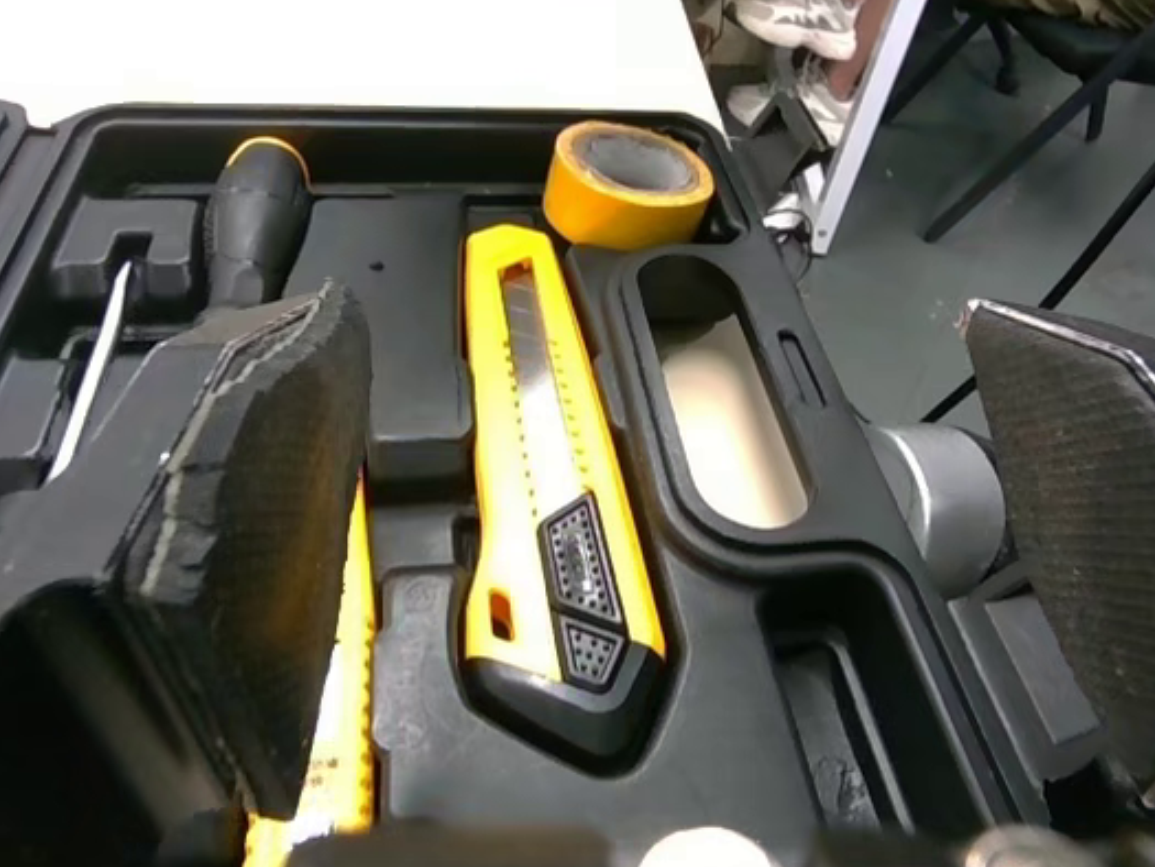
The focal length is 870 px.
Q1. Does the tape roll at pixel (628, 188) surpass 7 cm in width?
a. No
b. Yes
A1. a

